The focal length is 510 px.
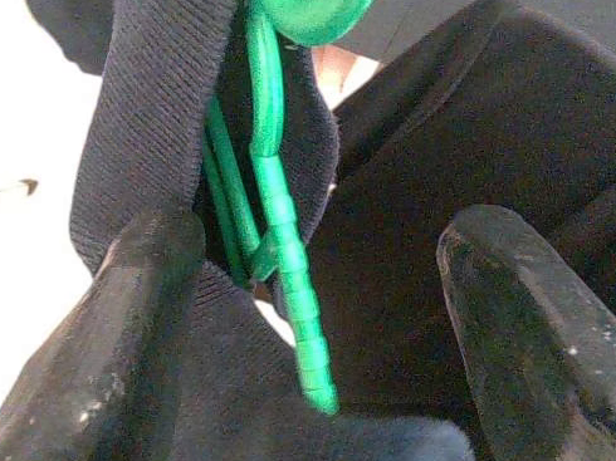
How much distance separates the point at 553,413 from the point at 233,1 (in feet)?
0.264

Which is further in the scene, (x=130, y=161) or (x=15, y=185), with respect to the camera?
(x=15, y=185)

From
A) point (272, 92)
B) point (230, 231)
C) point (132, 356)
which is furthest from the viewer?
point (230, 231)

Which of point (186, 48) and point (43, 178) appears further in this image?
point (43, 178)

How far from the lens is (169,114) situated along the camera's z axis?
0.104 metres

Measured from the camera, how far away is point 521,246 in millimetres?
81

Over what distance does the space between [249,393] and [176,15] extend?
0.078 meters

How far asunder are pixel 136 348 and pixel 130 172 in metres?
0.063

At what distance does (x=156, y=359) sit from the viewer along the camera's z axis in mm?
65

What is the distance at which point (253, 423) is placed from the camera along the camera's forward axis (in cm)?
10.2

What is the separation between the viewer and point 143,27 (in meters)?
0.097

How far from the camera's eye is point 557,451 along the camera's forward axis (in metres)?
0.065

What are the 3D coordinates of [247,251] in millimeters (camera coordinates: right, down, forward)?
(-15, 5, 118)

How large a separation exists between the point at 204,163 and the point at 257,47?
3.5cm

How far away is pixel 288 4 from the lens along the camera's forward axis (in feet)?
0.251

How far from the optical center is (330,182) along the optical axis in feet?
0.408

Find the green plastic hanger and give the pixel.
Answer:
(283, 226)

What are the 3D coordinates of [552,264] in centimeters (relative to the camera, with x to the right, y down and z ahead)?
(3.6, 0.5, 7.7)
